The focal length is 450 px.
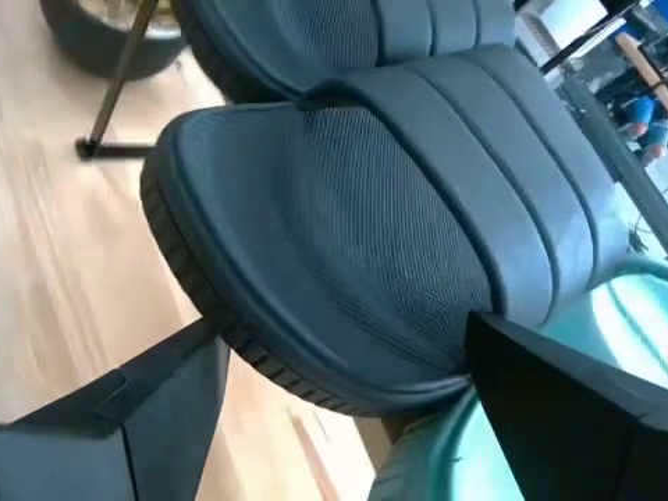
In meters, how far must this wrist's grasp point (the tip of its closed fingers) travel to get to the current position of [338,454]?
0.208

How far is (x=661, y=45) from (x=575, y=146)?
3231 mm

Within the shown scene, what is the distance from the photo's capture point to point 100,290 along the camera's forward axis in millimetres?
241

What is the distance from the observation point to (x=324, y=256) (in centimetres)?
9.7

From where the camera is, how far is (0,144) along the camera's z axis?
0.242 metres

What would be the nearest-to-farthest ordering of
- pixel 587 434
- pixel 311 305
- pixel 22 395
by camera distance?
pixel 587 434 < pixel 311 305 < pixel 22 395

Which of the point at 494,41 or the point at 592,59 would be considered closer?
the point at 494,41

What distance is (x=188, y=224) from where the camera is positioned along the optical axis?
3.32 inches

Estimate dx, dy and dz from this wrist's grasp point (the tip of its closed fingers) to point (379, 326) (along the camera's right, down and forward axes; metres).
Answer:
(0.004, -0.002, -0.012)

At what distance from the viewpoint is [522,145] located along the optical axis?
125 millimetres

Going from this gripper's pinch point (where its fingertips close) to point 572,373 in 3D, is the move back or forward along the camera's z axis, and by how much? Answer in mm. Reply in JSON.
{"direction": "back", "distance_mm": 35}

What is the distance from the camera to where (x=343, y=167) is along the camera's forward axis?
10.4cm

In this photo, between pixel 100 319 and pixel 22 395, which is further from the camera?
pixel 100 319

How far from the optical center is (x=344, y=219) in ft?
0.331

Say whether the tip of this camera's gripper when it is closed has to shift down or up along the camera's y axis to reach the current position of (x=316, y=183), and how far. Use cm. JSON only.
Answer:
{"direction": "up", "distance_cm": 3.4}

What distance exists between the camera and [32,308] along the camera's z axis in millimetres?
217

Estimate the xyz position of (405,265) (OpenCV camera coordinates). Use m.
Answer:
(0.016, 0.003, 0.102)

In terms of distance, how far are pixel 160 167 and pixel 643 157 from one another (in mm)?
3111

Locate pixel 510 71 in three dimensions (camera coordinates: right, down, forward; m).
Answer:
(0.053, -0.054, 0.138)

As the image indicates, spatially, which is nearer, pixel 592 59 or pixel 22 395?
pixel 22 395

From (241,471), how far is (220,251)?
0.665 ft

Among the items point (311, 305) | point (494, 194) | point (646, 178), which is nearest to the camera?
point (311, 305)

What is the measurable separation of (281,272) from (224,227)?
14 mm

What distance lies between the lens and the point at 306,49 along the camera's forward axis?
0.131 m

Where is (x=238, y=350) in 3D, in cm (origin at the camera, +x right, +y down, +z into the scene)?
(-1.9, 2.0, 9.0)

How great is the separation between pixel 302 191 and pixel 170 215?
29mm

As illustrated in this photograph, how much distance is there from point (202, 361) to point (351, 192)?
0.159 ft
